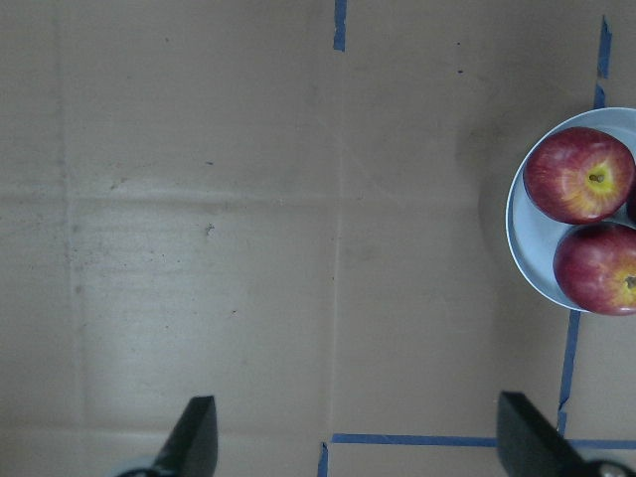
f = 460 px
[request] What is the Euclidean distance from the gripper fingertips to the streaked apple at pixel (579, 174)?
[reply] 29.2cm, roughly.
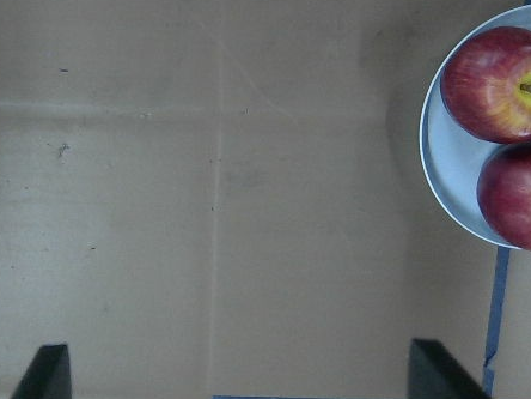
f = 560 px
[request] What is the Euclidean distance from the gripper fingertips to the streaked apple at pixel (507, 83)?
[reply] 29.1cm, roughly.
